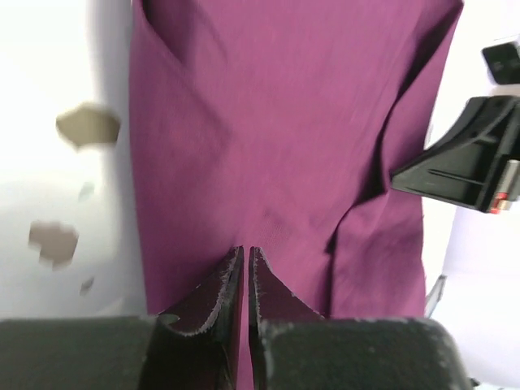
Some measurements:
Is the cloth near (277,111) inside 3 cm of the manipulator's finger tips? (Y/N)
N

